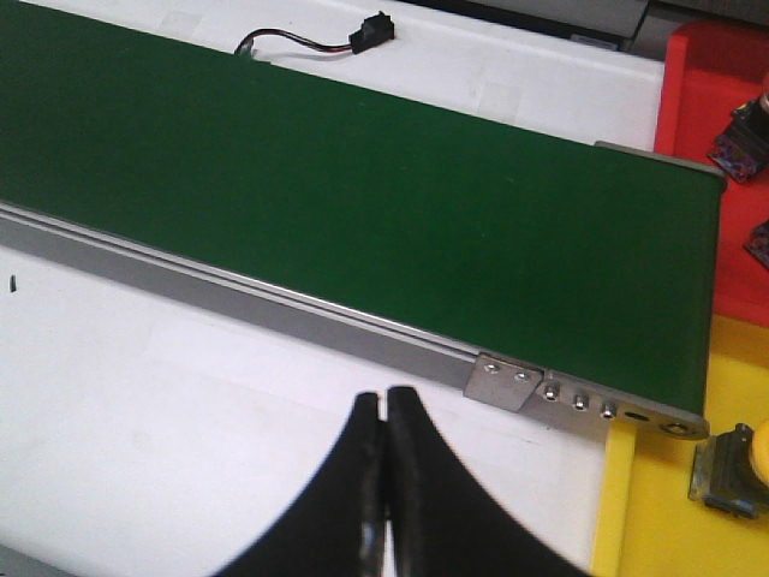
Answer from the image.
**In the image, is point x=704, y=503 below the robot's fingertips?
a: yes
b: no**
a: yes

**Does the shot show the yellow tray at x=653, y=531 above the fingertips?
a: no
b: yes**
a: no

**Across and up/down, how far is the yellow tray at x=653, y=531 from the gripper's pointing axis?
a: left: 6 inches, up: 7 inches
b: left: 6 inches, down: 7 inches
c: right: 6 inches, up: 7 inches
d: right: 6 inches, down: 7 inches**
d: right: 6 inches, down: 7 inches

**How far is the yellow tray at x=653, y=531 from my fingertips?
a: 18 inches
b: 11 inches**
b: 11 inches

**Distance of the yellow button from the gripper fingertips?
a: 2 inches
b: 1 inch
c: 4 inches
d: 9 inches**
d: 9 inches

